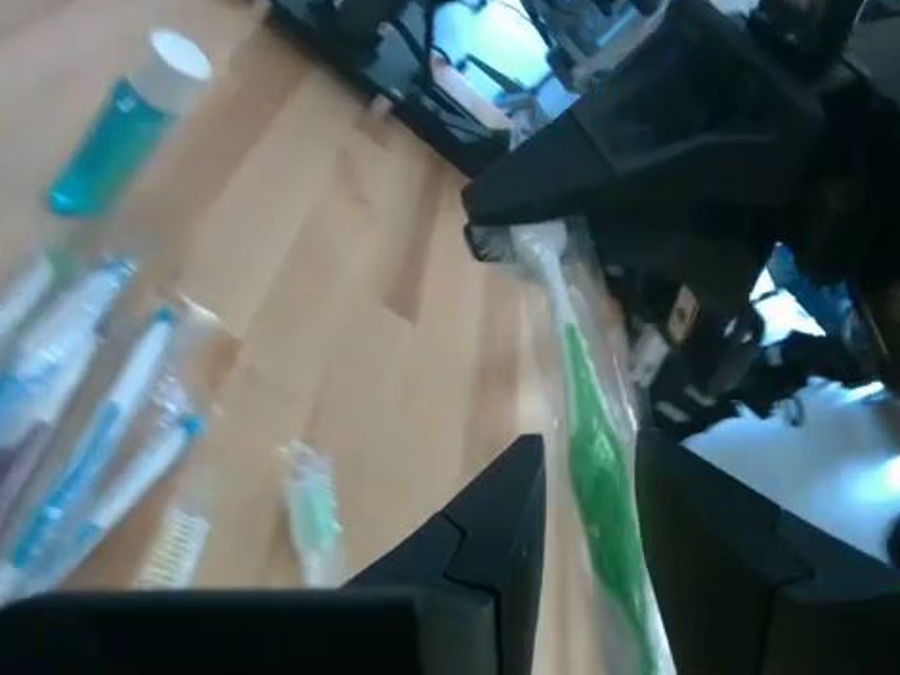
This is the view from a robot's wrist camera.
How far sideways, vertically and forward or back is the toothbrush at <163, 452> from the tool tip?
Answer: left by 15.0 centimeters / down by 6.3 centimeters / forward by 10.3 centimeters
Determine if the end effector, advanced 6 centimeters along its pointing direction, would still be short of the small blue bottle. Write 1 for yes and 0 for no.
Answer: 1
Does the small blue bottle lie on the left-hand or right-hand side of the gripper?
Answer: left
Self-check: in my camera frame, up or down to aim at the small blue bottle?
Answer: up
